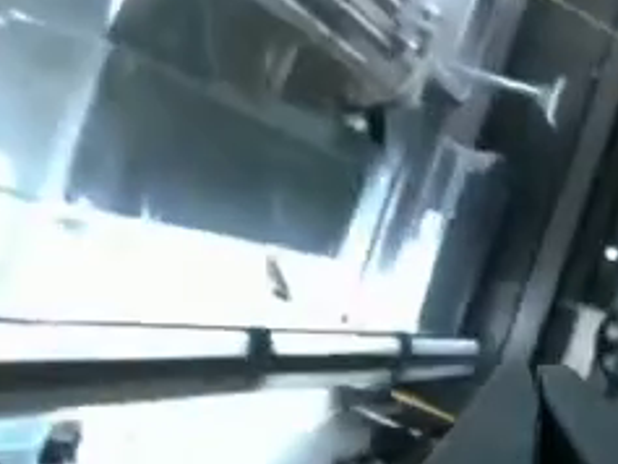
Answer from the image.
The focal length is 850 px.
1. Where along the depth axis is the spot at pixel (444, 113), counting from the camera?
Roughly 421 cm.
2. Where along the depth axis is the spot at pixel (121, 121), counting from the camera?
Roughly 306 cm.
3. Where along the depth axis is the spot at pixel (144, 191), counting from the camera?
Roughly 323 cm.
